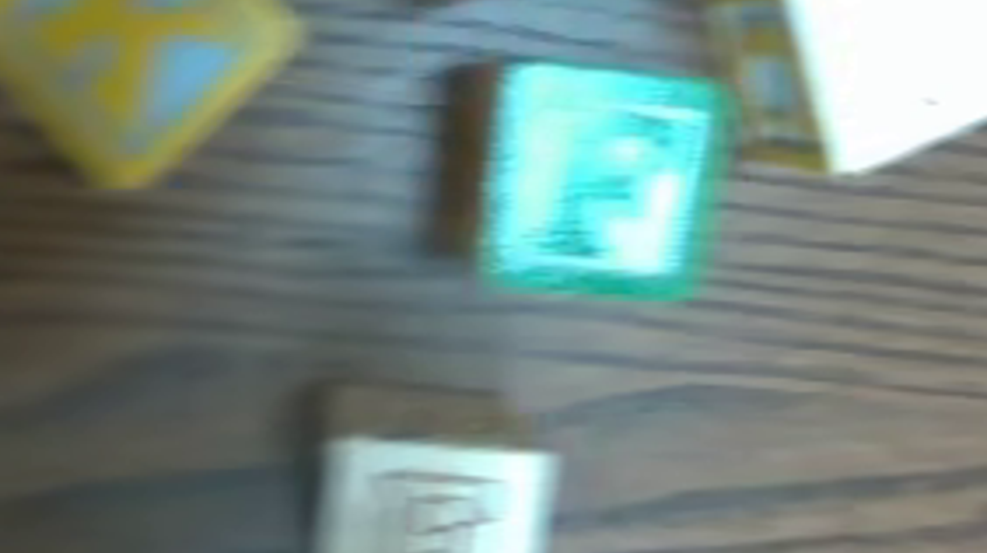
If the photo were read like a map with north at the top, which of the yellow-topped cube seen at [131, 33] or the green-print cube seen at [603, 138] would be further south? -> the green-print cube
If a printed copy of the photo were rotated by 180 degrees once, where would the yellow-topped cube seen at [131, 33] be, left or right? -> right
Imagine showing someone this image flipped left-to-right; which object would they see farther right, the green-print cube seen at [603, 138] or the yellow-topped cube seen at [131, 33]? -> the yellow-topped cube
